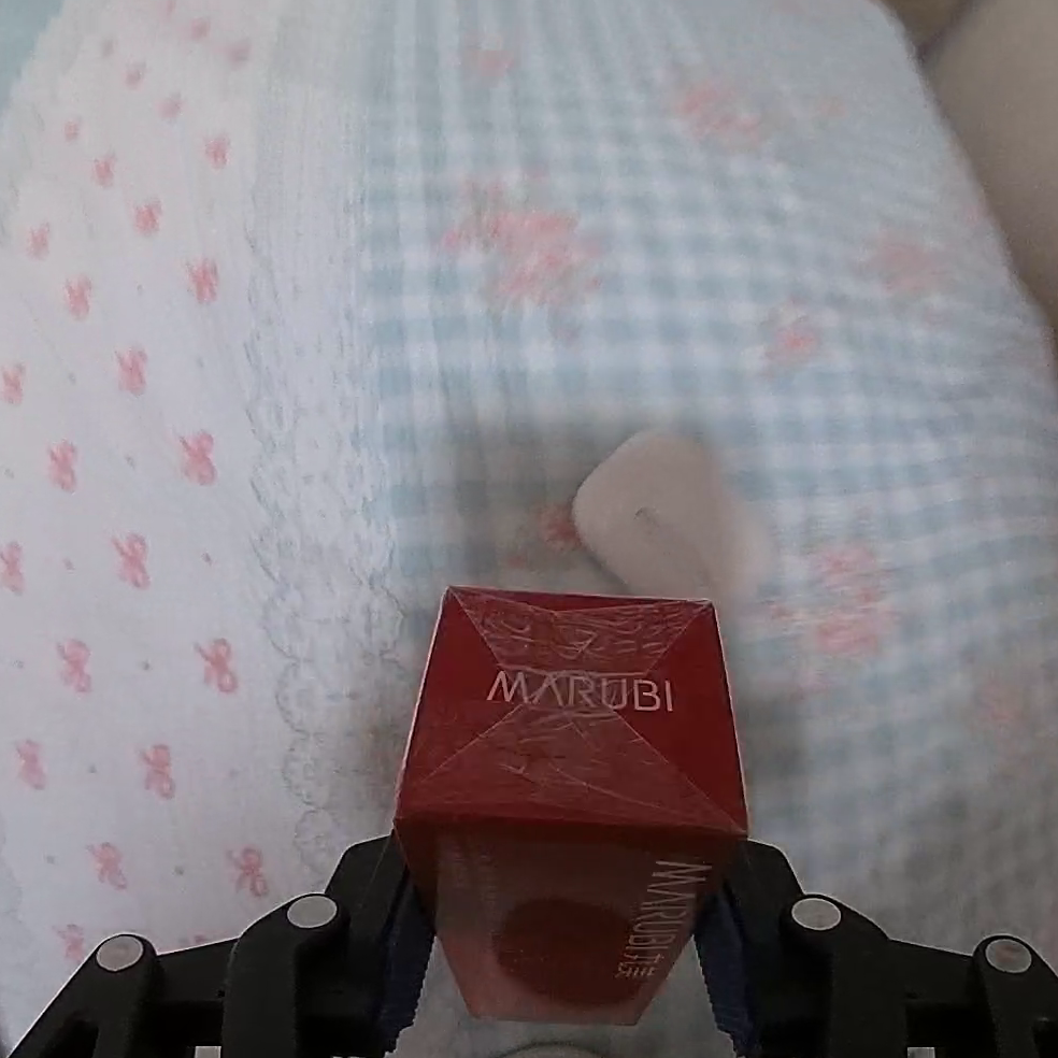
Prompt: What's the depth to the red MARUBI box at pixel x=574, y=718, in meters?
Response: roughly 0.089 m

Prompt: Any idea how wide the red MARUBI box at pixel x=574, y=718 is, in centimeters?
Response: roughly 4.4 cm

